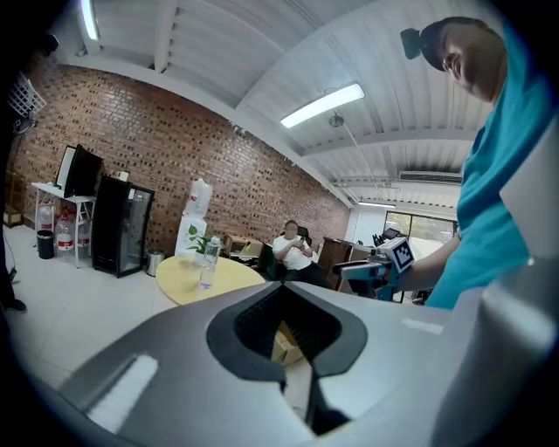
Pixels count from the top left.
Input: Find the distance between point x=387, y=251 and the camera. Report lengths in millimeters.
Output: 281 mm.
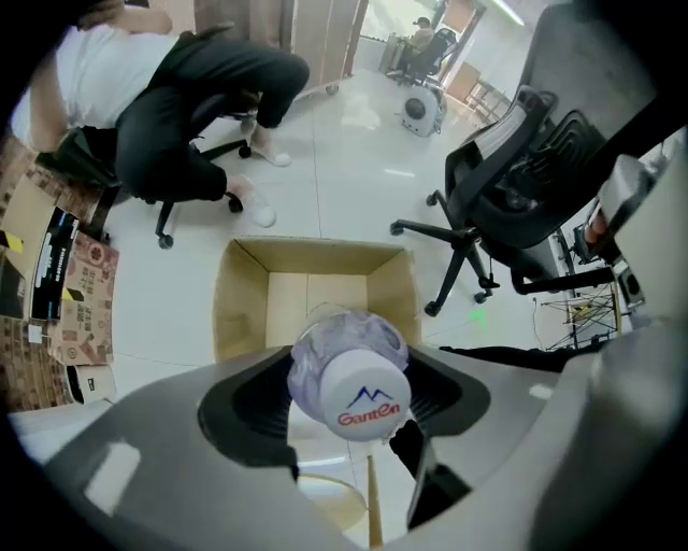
Input: Find the distance between the bottle located at x=361, y=390 and the camera. Report lengths in millimeters.
Output: 67 mm.
